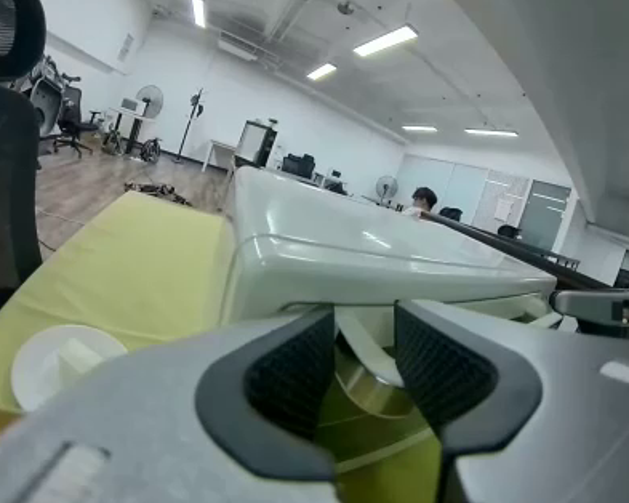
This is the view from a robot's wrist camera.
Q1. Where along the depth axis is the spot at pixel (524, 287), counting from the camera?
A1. about 18.7 cm

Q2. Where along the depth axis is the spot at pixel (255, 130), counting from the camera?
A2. about 251.8 cm

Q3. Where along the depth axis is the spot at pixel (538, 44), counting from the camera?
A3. about 77.6 cm

